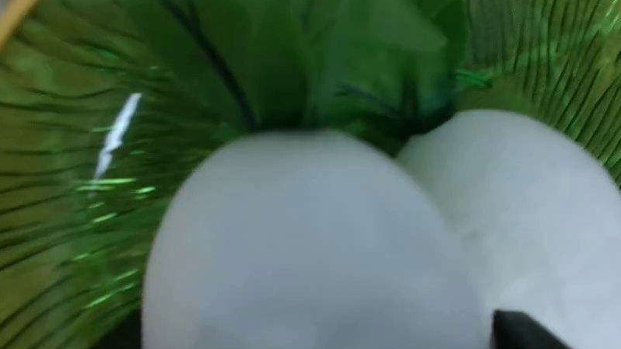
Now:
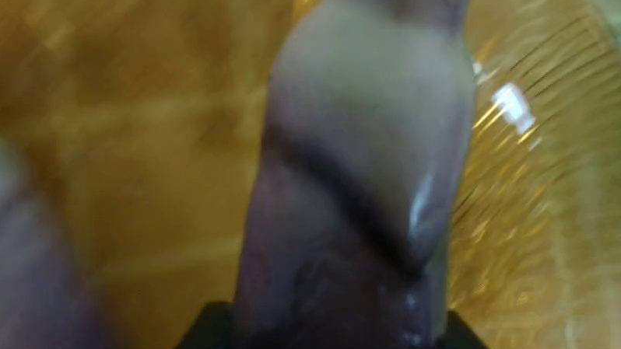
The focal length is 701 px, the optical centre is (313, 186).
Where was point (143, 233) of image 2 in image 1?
out of view
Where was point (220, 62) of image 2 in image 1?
out of view
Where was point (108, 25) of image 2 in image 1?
out of view
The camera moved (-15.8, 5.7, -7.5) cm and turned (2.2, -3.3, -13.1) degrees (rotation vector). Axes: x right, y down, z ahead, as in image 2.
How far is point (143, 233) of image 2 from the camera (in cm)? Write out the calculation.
Match in image 1: out of view, so can't triangulate
Estimated depth: about 19.6 cm
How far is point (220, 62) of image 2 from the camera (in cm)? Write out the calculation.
Match in image 1: out of view, so can't triangulate
Estimated depth: about 20.1 cm
